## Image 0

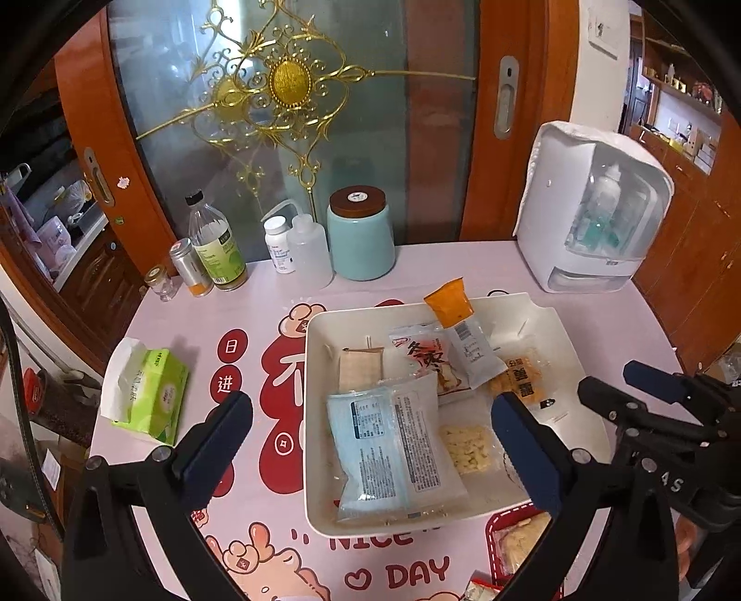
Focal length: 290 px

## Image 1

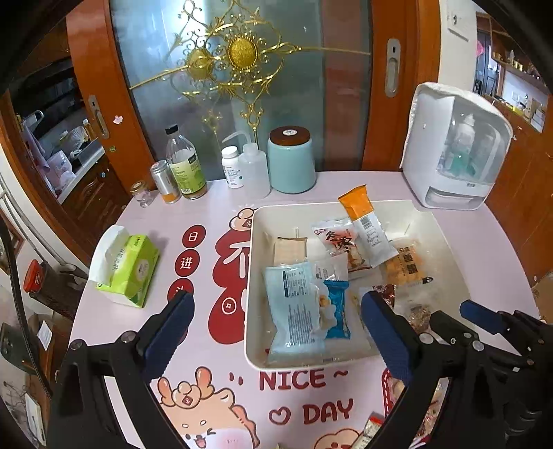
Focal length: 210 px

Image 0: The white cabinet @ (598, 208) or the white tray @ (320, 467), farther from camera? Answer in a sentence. The white cabinet is further away.
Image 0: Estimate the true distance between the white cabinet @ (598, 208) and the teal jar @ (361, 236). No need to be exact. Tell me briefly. About 15 in apart.
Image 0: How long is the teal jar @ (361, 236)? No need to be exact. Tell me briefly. Somewhere around 6 in.
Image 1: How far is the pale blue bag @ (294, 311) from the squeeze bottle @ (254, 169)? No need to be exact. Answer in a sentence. They're about 12 in apart.
